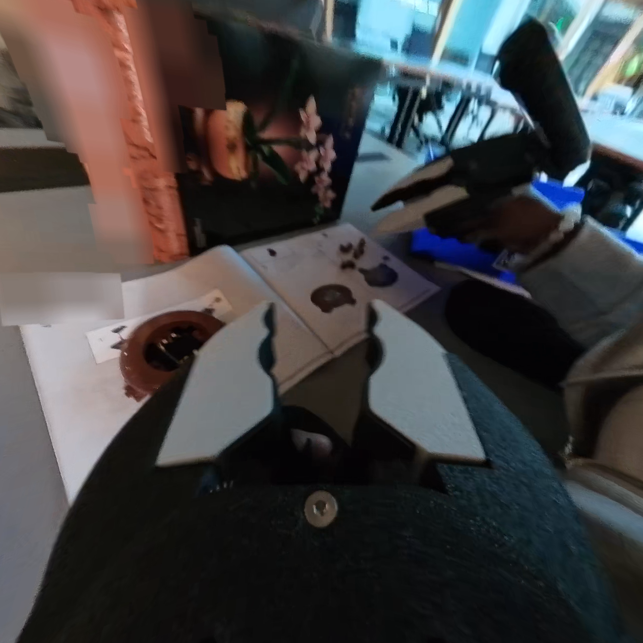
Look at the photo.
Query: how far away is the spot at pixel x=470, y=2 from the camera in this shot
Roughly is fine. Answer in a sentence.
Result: The camera sees the spot at pixel x=470, y=2 at a depth of 375 cm.
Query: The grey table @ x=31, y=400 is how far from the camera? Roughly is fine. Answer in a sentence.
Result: Looking through the camera, the grey table @ x=31, y=400 is about 18 cm away.
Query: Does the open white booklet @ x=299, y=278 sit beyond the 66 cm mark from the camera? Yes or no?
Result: no
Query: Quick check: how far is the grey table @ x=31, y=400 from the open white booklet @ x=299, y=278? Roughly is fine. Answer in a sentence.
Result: The real-world distance between the grey table @ x=31, y=400 and the open white booklet @ x=299, y=278 is approximately 24 cm.
